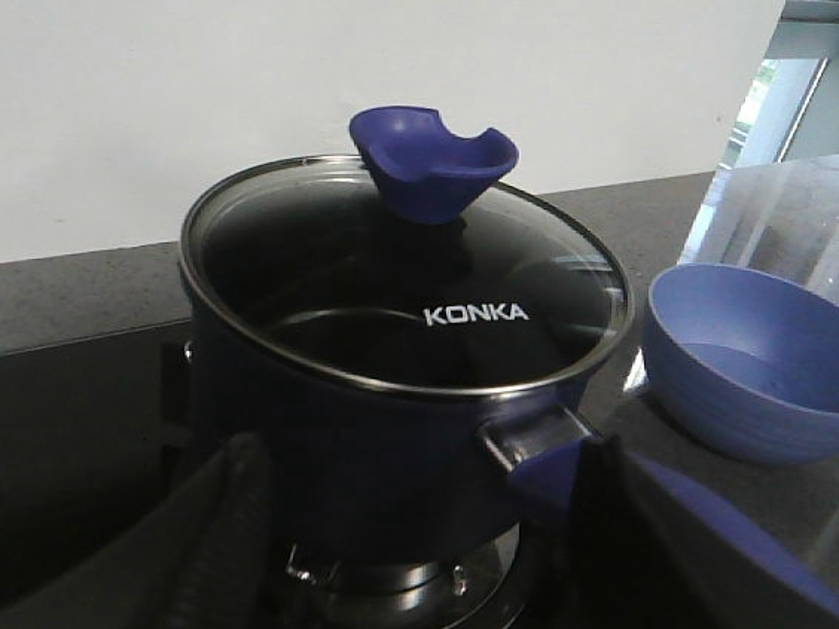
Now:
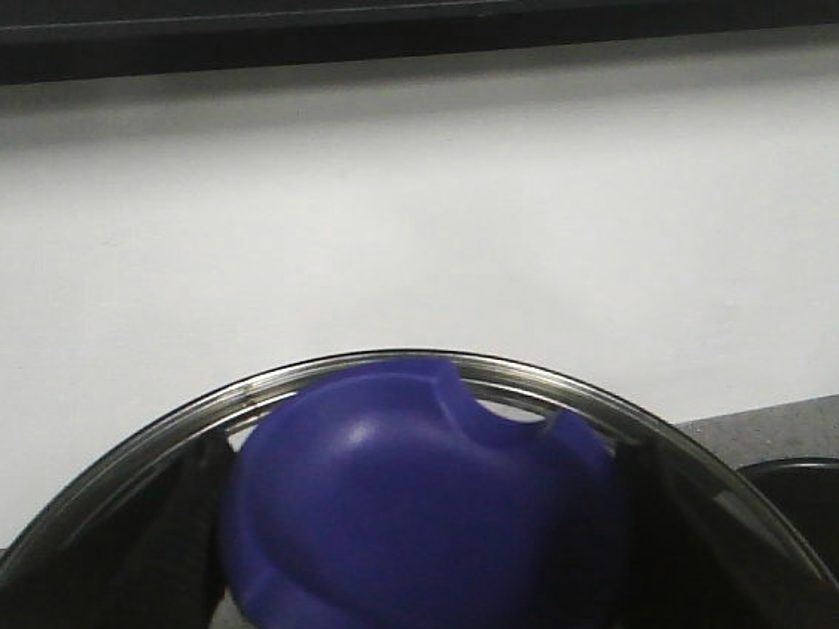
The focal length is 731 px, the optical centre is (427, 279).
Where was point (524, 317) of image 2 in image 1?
[119, 74]
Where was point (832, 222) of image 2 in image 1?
[430, 17]
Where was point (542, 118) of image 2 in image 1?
out of view
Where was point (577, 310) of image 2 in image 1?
[182, 74]
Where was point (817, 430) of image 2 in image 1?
hidden
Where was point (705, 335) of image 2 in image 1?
[320, 122]
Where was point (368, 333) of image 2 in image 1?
out of view
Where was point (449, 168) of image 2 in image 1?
out of view
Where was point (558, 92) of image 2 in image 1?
out of view
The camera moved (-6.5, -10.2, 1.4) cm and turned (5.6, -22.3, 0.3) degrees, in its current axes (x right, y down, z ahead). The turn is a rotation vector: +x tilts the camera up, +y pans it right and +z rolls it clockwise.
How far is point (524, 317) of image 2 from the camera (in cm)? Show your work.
In image 1: (119, 74)
Lens distortion: small
Without the rotation = (119, 74) rotated by (-5.6, 22.3, -0.3) degrees = (422, 163)
Parallax in y = 163 - 317 = -154 px
Pixels from centre = 163 - 279 = -116 px
Depth = (focal length · move down - pixels from centre · move ahead) / parallax = (731 · (-10.2) - (-116) · 1.4) / (-154) = (-7456.2 - (-162.4)) / (-154) = -7293.8 / (-154) = 47.4 cm
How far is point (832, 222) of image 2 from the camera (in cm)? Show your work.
In image 1: (430, 17)
Lens distortion: small
Without the rotation = (430, 17) rotated by (-5.6, 22.3, -0.3) degrees = (724, 78)
Parallax in y = 78 - 222 = -144 px
Pixels from centre = 78 - 279 = -201 px
Depth = (focal length · move down - pixels from centre · move ahead) / parallax = (731 · (-10.2) - (-201) · 1.4) / (-144) = (-7456.2 - (-281.4)) / (-144) = -7174.8 / (-144) = 49.8 cm
